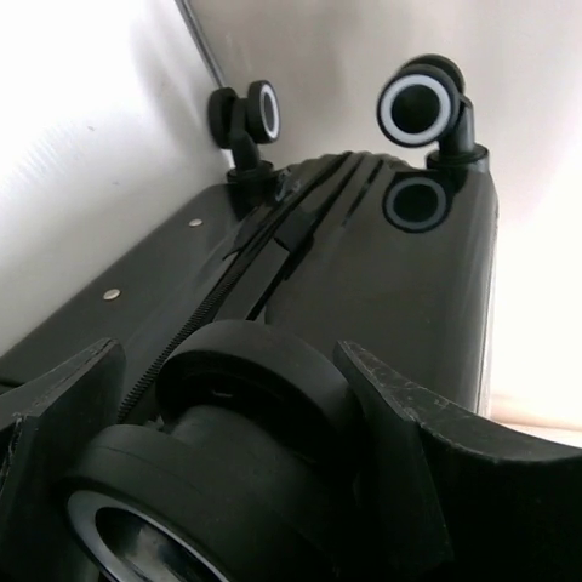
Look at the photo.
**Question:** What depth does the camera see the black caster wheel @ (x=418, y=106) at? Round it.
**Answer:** about 31 cm

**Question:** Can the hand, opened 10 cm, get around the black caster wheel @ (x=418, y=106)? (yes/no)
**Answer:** yes

